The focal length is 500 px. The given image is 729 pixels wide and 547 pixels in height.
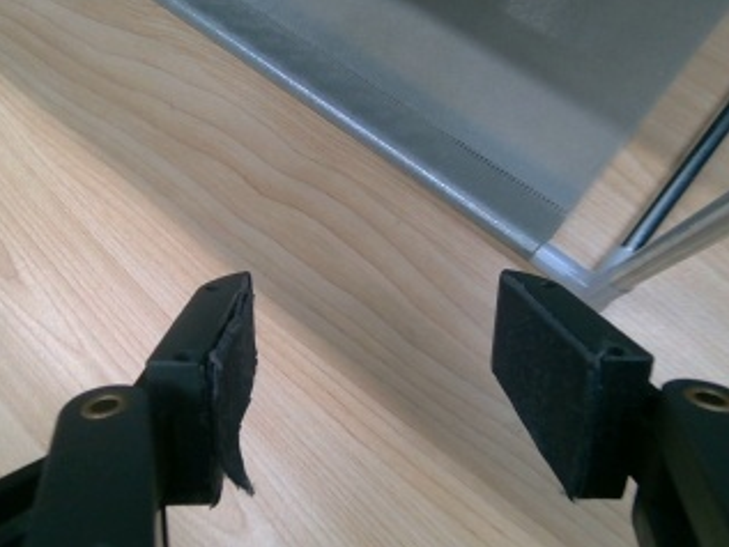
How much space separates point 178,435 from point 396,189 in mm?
181

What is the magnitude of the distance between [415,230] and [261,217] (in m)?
0.072

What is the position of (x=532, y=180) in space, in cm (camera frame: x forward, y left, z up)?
(23.2, -7.6, 4.2)

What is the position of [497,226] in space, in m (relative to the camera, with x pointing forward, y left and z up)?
(0.222, -0.058, 0.021)

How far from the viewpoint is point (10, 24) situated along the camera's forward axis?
0.270 m

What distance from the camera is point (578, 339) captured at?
0.077 metres

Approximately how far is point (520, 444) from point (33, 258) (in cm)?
23.3

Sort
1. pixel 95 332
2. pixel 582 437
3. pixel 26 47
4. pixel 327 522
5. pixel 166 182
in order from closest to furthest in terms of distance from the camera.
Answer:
1. pixel 582 437
2. pixel 327 522
3. pixel 95 332
4. pixel 166 182
5. pixel 26 47

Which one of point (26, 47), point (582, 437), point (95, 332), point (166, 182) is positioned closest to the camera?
point (582, 437)

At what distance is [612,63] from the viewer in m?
0.250

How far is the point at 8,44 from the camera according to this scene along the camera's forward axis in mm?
265

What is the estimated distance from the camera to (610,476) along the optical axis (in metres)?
0.076

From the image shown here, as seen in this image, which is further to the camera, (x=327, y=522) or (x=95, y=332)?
(x=95, y=332)

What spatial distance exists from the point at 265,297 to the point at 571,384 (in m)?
0.162

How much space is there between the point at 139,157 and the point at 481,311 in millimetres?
180

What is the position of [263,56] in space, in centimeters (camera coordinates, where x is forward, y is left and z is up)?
(25.6, 5.3, 11.3)

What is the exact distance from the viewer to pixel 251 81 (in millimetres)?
254

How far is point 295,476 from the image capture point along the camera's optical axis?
0.651 feet

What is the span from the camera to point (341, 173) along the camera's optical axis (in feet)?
0.779

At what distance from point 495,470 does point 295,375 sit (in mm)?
88

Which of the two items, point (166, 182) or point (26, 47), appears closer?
point (166, 182)

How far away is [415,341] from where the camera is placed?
0.214m
